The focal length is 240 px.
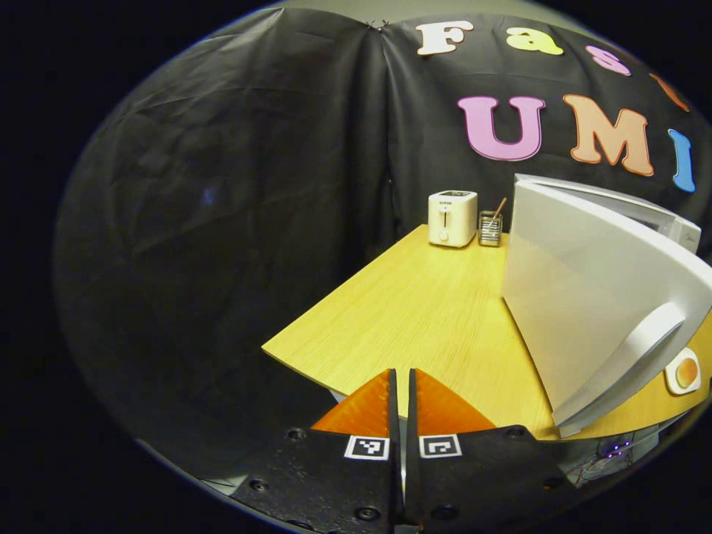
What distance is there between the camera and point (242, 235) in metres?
0.506

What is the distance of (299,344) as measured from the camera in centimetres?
36.9

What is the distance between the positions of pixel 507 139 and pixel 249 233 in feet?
2.717

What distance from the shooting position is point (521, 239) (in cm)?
29.0

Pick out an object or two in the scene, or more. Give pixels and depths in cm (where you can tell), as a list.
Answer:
- open door (579,297): 14.6 cm
- white toaster (452,217): 57.9 cm
- food (684,371)

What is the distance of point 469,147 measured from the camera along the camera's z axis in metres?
0.654

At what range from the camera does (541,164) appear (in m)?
0.512

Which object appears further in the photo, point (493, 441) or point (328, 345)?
point (328, 345)

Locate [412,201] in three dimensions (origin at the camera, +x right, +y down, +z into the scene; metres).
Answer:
(0.214, -0.295, 0.878)

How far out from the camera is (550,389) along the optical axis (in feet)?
0.552

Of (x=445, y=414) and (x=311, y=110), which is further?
(x=311, y=110)

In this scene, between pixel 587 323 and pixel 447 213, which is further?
pixel 447 213

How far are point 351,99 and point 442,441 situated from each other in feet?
2.970

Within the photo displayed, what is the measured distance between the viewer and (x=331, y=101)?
22.16 inches

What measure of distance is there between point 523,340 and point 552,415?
0.555ft

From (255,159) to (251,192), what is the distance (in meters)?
0.091

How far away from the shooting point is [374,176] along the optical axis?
2.684 feet

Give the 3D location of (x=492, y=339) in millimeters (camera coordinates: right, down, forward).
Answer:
(211, 132, 314)
